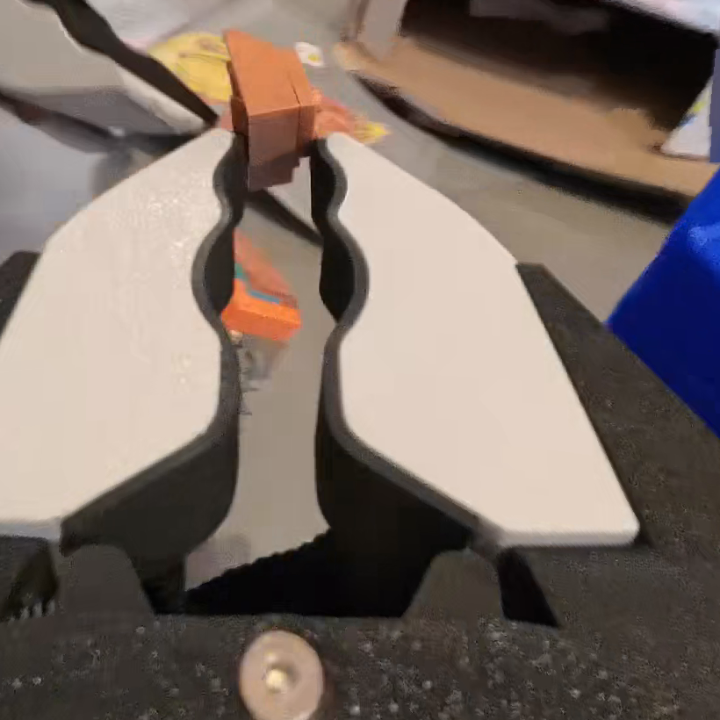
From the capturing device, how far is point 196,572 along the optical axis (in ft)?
0.754

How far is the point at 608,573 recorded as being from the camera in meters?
0.070

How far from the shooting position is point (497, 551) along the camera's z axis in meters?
0.071

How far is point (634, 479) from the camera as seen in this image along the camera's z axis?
7.7 cm

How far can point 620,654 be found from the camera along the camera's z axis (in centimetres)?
6.5

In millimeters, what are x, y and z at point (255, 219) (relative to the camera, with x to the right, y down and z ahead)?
(-51, -69, 329)

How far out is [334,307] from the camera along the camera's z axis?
0.111 metres

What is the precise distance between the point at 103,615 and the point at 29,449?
0.74 inches

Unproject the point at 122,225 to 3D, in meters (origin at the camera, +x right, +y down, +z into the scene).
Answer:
(-0.034, -0.019, 0.096)

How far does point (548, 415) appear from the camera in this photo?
0.081 meters

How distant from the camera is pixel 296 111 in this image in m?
0.123

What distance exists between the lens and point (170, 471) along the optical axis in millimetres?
71

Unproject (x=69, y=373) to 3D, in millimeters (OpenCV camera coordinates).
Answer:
(-32, 1, 77)
